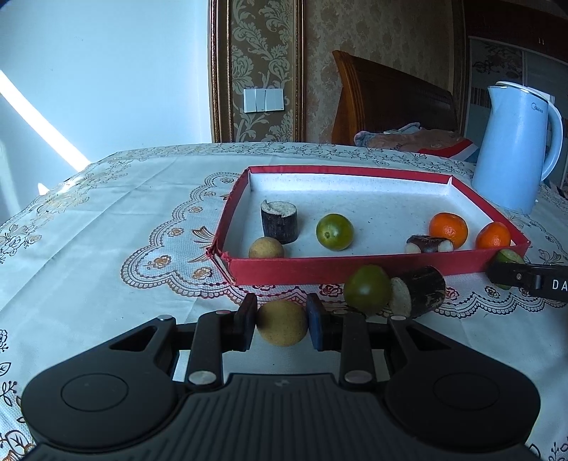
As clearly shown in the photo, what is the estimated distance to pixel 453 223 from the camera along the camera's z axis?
0.743ft

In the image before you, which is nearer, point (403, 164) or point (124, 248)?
point (124, 248)

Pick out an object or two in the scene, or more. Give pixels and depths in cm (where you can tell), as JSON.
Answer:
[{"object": "small tan ball", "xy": [266, 247], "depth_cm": 20.5}, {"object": "tan round fruit", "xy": [282, 322], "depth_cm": 13.1}, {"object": "dark log", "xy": [421, 293], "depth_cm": 15.7}, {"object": "lace tablecloth", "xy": [107, 231]}]

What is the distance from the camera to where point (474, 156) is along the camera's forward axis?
1400 millimetres

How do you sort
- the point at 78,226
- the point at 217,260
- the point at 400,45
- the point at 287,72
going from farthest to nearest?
the point at 400,45
the point at 287,72
the point at 78,226
the point at 217,260

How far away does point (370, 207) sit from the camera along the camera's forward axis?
1.045 ft

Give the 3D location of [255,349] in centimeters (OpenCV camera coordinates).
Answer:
(-1.6, 7.0, 15.4)

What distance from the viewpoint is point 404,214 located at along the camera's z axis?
30.4 centimetres

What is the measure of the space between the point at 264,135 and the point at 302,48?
1.371 feet

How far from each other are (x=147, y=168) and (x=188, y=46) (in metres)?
0.53

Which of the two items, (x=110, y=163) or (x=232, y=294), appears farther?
(x=110, y=163)

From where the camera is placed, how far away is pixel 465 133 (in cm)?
269.2

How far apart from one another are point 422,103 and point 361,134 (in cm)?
92.2

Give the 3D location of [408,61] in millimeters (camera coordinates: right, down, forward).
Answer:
(907, -1238, 1427)

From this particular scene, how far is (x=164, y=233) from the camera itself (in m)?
0.27

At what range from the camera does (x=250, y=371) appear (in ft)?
0.46

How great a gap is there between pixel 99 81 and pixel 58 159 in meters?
0.28

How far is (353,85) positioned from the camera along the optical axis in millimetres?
1067
